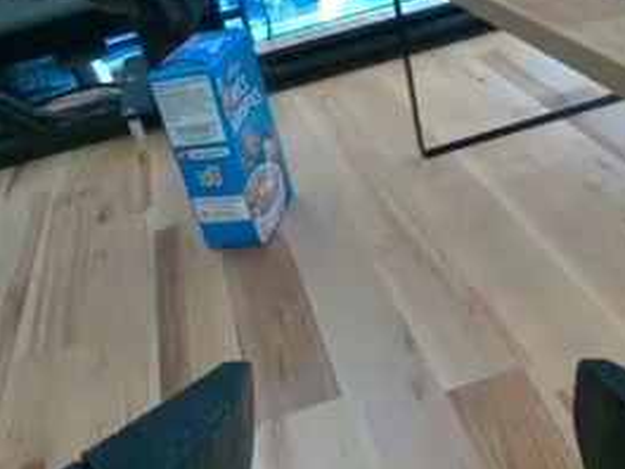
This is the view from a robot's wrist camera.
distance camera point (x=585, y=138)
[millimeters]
532 millimeters
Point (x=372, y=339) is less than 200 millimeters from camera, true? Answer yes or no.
no
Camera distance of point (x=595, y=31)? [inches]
11.2 inches
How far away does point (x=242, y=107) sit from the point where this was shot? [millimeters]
489 millimeters
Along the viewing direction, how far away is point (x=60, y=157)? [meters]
0.741 meters
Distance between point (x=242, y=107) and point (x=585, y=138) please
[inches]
9.4 inches
